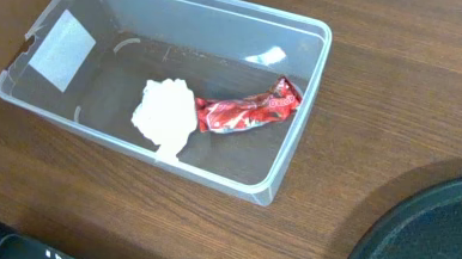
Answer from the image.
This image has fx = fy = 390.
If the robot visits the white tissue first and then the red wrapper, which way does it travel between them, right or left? Right
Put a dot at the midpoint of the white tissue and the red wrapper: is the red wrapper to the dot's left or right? Right
